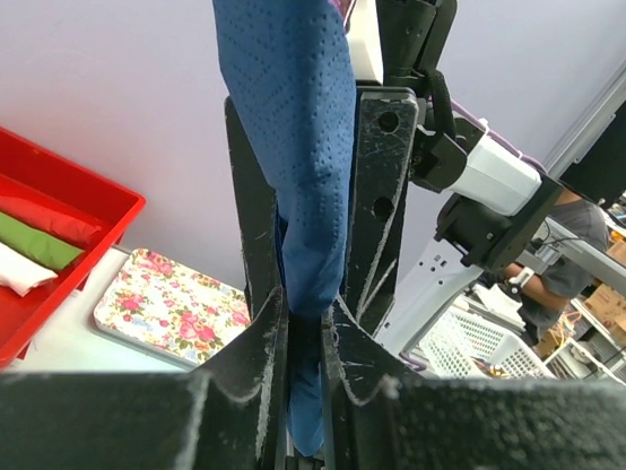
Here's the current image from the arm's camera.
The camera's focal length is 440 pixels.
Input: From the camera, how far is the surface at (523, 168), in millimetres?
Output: Looks like 445 millimeters.
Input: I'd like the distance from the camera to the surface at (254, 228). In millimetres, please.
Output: About 177 millimeters.
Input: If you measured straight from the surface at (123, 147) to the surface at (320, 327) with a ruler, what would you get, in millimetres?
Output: Straight line: 745 millimeters.
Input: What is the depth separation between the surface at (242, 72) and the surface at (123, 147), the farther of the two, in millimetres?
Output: I'd say 667 millimeters.
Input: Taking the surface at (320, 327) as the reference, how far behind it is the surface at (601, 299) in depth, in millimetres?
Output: The surface at (601, 299) is farther by 3650 millimeters.
